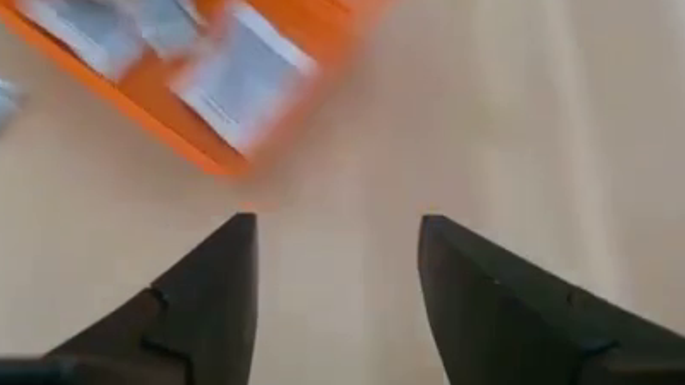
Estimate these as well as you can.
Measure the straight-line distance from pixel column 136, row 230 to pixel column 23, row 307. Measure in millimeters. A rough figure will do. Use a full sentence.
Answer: The straight-line distance between pixel column 136, row 230 and pixel column 23, row 307 is 52 millimetres.
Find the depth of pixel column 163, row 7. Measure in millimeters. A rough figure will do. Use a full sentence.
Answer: The estimated depth of pixel column 163, row 7 from the camera is 236 millimetres.
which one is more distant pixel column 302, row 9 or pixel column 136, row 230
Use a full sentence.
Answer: Of pixel column 302, row 9 and pixel column 136, row 230, the more remote from the camera is pixel column 302, row 9.
